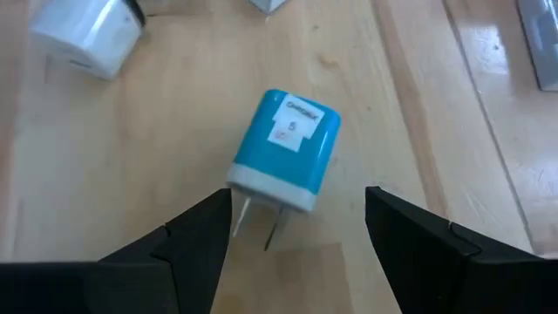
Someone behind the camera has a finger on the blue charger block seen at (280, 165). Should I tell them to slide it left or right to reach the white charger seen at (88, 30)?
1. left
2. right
1.
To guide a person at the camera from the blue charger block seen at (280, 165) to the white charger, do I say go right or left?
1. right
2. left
2.
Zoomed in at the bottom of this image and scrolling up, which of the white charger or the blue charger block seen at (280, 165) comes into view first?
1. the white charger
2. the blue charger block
2.
